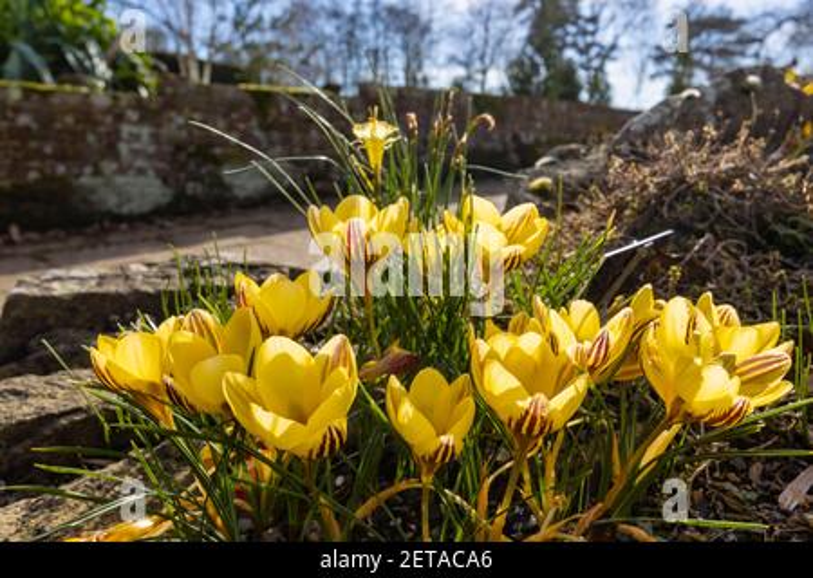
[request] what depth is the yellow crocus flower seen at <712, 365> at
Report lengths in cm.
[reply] 31.0 cm from the camera.
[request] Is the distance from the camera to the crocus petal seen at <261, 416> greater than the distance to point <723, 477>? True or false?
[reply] false
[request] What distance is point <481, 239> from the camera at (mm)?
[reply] Point <481, 239> sits about 384 mm away.
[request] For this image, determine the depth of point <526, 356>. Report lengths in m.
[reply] The camera is 0.325 m from point <526, 356>.
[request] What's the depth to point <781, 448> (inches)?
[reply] That's 17.8 in.
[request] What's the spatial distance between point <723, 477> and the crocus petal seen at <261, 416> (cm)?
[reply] Roughly 23.4 cm in a straight line.
